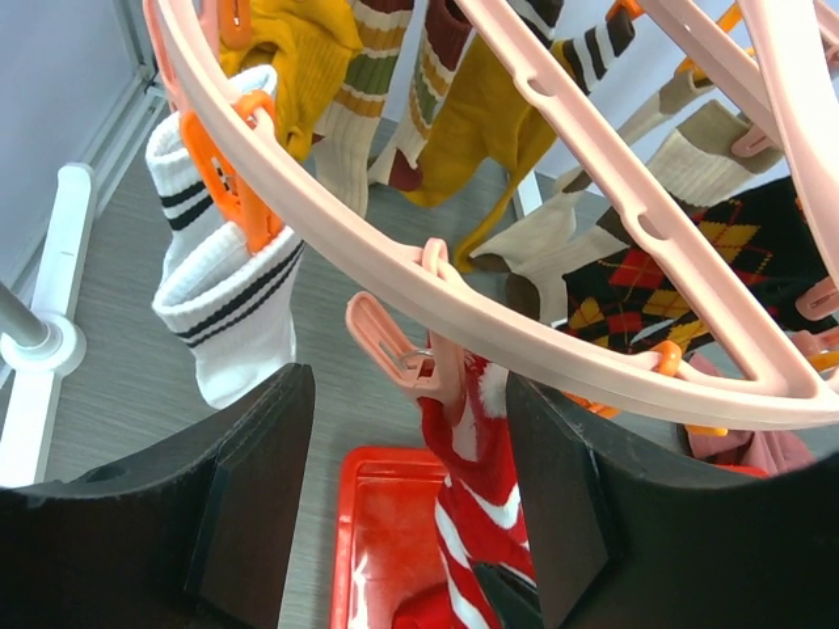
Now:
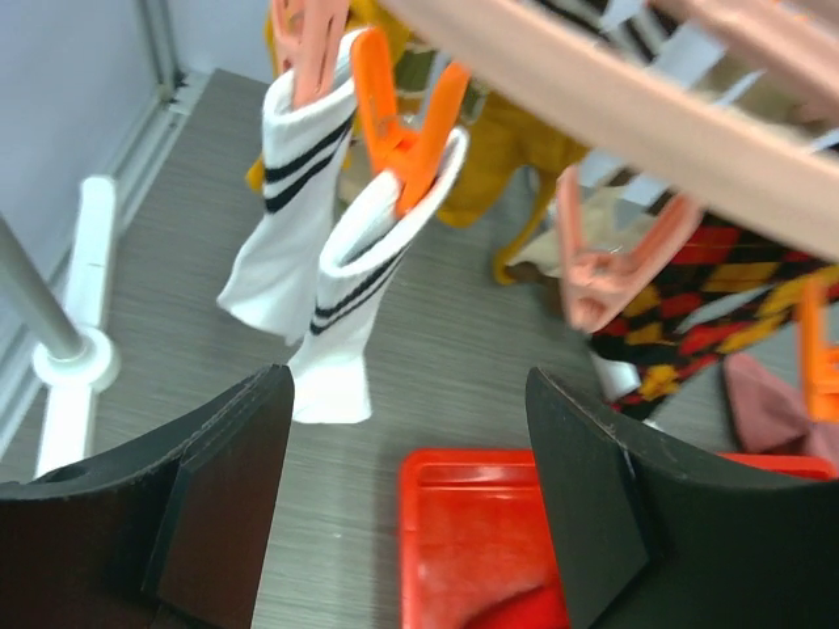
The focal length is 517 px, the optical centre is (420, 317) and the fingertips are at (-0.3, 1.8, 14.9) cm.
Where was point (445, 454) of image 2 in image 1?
[389, 448]
